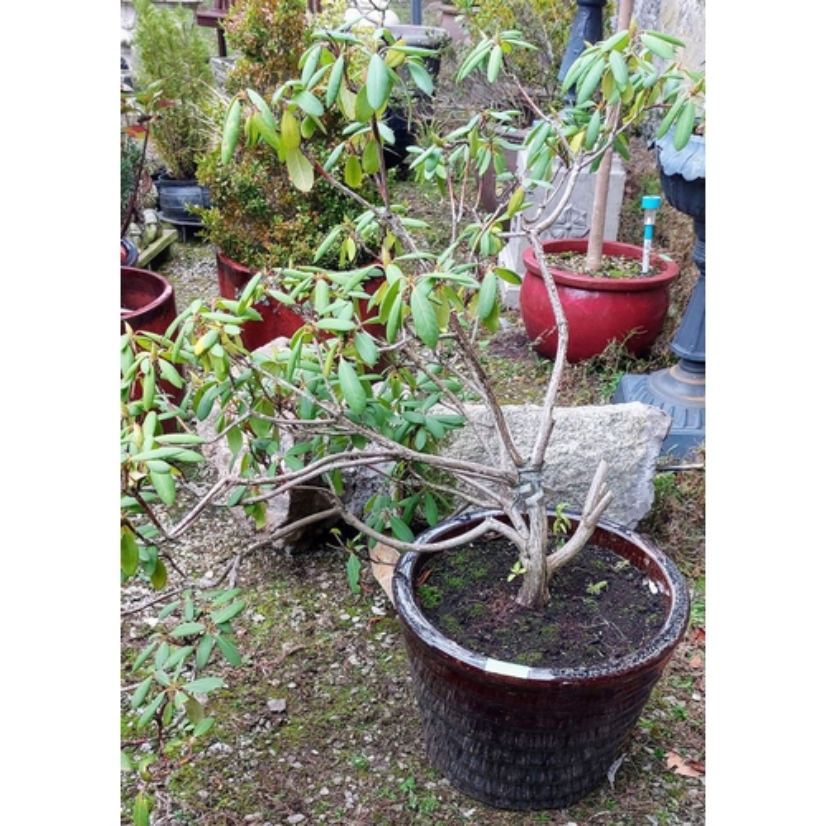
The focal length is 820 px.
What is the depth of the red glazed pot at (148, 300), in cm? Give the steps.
Opposite edges: (148, 270), (148, 332)
Physical size ~ 25.0 cm
Size in pixels = 332 - 270 = 62 px
Distance = focal length * physical size / size in pixels = 820 * 25.0 / 62 = 330.6 cm
